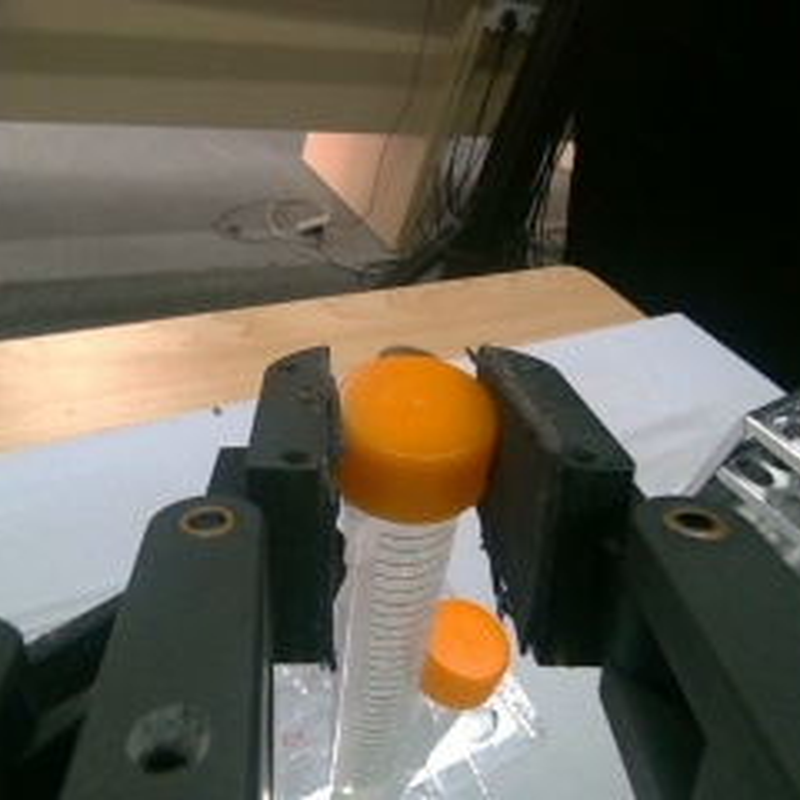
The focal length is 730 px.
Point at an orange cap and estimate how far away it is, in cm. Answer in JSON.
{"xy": [465, 661], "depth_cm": 14.9}
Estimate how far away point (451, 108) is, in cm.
167.7
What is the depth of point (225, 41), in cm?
137.2
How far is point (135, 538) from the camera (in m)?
0.30
